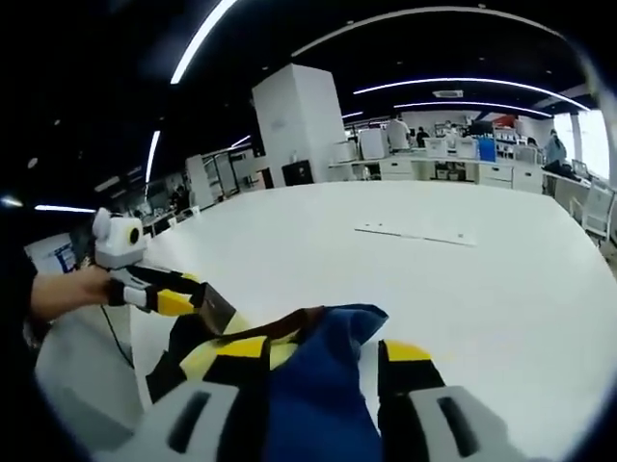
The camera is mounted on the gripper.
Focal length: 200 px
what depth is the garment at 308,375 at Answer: About 0.146 m.
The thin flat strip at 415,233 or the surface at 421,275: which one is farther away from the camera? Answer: The thin flat strip at 415,233 is farther.
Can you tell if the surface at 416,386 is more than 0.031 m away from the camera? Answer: Yep
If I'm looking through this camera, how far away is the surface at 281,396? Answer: Looks like 0.139 m.
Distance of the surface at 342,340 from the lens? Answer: Estimated at 0.152 m.
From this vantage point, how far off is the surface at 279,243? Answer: Approximately 0.531 m.
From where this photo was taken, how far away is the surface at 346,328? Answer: About 0.153 m.
